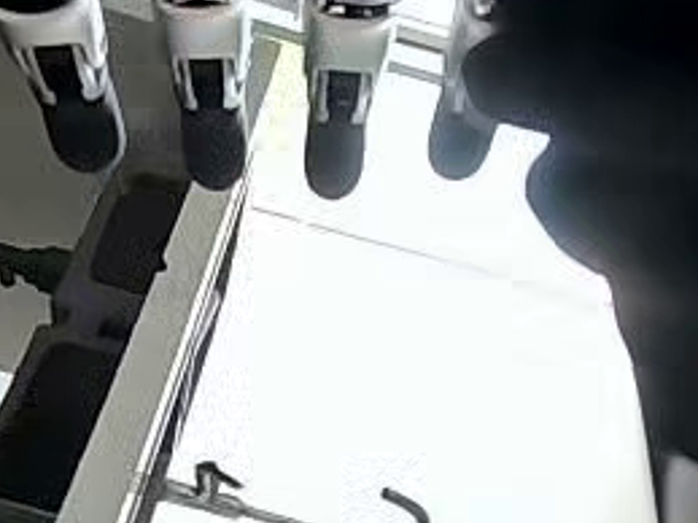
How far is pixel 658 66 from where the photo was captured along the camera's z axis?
5.9cm

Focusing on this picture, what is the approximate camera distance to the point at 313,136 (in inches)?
6.27

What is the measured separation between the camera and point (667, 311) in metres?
0.070

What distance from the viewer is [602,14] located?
60 mm

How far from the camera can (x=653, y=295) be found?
0.070 meters

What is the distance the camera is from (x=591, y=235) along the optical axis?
0.230 feet

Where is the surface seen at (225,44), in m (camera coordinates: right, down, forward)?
(-0.021, -0.036, 0.148)

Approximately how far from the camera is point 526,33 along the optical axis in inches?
2.51

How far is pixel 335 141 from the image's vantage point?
0.158m

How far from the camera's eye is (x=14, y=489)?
2.885 feet
